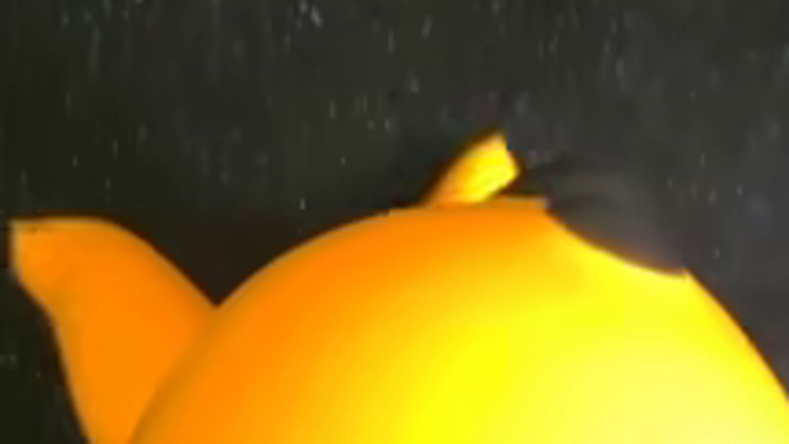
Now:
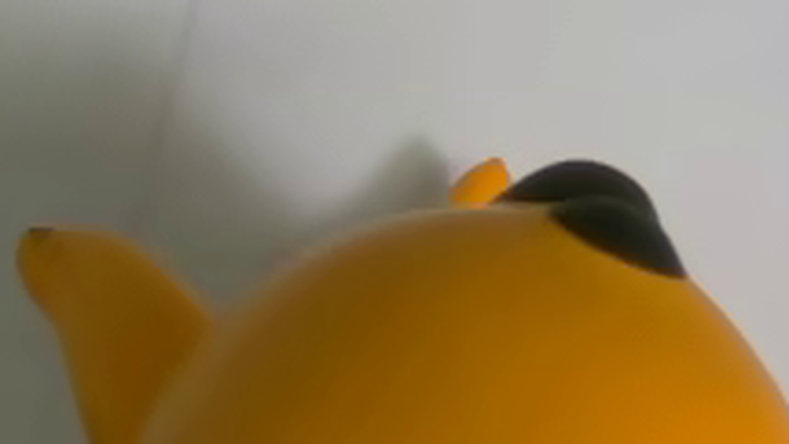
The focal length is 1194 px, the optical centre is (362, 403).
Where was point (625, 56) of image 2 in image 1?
out of view
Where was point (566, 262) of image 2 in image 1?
moved
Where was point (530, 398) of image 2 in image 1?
moved
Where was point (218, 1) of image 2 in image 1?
out of view
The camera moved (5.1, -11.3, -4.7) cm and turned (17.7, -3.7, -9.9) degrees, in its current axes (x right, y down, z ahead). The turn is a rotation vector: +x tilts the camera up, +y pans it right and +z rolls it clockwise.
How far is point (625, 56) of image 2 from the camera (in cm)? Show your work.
In image 1: out of view, so can't triangulate
Depth ≈ 22.1 cm
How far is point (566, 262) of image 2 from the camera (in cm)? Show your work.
In image 1: it moved, so can't triangulate
Depth ≈ 7.7 cm
